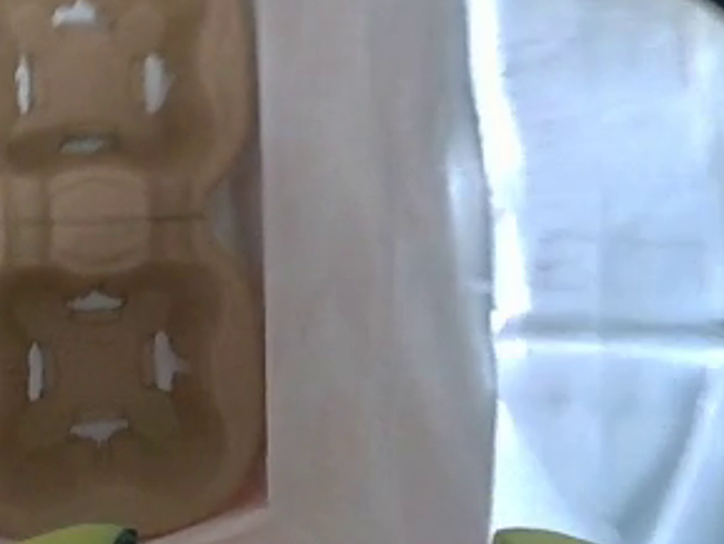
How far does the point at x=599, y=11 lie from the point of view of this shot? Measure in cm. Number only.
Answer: 16.7
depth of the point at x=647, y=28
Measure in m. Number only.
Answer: 0.164
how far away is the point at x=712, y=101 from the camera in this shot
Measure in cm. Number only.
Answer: 16.2
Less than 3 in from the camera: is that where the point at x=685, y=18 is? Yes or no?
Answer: No
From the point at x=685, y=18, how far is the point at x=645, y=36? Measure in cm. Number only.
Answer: 0.7
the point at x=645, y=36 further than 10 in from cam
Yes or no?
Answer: No
